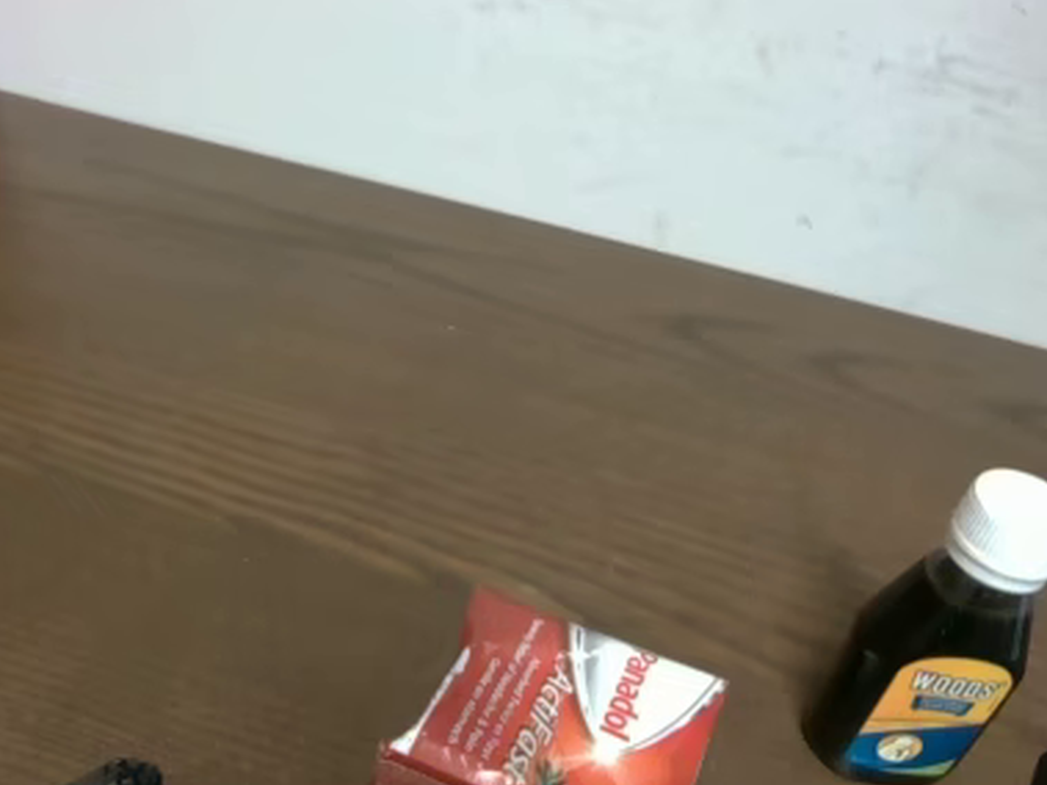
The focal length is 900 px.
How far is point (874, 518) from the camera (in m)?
0.411
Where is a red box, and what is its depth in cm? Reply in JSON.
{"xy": [542, 769], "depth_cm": 24.2}
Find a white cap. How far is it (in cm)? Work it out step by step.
Position in the image: (1015, 526)
Edge pixels: (982, 582), (1042, 483)
Size in the image = sqrt((1042 - 982)^2 + (582 - 483)^2) = 116 px
Real size ≈ 3.2 cm
Depth = focal length * real size / size in the image = 900 * 3.2 / 116 = 24.8 cm
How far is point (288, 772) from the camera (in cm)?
26.7
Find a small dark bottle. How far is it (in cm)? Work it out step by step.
Position in the image: (929, 675)
Edge pixels: (885, 589), (1018, 678)
Size in the image = sqrt((1018 - 885)^2 + (678 - 589)^2) = 160 px
Real size ≈ 4.5 cm
Depth = focal length * real size / size in the image = 900 * 4.5 / 160 = 25.3 cm
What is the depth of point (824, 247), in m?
0.586
